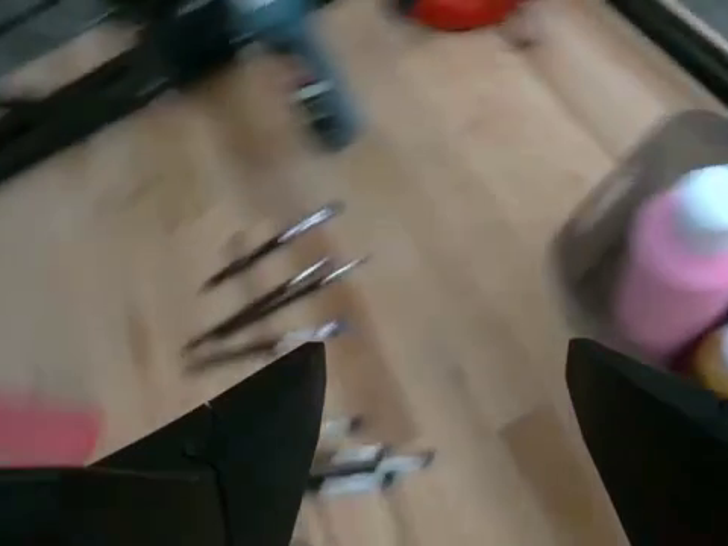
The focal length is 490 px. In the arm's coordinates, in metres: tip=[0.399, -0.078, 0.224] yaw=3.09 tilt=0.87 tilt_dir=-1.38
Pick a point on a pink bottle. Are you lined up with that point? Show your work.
Pink bottle: pixel (704, 237)
Where the gripper would land, going straight down: (526, 467)
Offset right in the image ≈ 0.084 m
Offset up in the image ≈ 0.064 m
Image right, in the arm's axes = (cos(yaw), sin(yaw)) = (cos(3.09), sin(3.09)) = (-0.999, 0.052)
Image up, in the arm's axes = (-sin(yaw), cos(yaw)) = (-0.052, -0.999)
Move = offset right * image right + offset up * image up = 0.084 * (-0.999, 0.052) + 0.064 * (-0.052, -0.999) = (-0.087, -0.060) m
New position = tip + move = (0.399, -0.078) + (-0.087, -0.060) = (0.312, -0.138) m
Length of the move = sqrt((-0.087)^2 + (-0.060)^2) = 0.106 m
Lined up (within 0.02 m)? 0.106 >= 0.02, so no
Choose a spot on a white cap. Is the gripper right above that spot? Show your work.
White cap: pixel (727, 191)
Where the gripper would land, going straight down: (526, 467)
Offset right in the image ≈ 0.090 m
Offset up in the image ≈ 0.075 m
Image right, in the arm's axes = (cos(yaw), sin(yaw)) = (cos(3.09), sin(3.09)) = (-0.999, 0.052)
Image up, in the arm's axes = (-sin(yaw), cos(yaw)) = (-0.052, -0.999)
Move = offset right * image right + offset up * image up = 0.090 * (-0.999, 0.052) + 0.075 * (-0.052, -0.999) = (-0.094, -0.070) m
New position = tip + move = (0.399, -0.078) + (-0.094, -0.070) = (0.305, -0.148) m
Length of the move = sqrt((-0.094)^2 + (-0.070)^2) = 0.117 m
Lined up (within 0.02 m)? 0.117 >= 0.02, so no
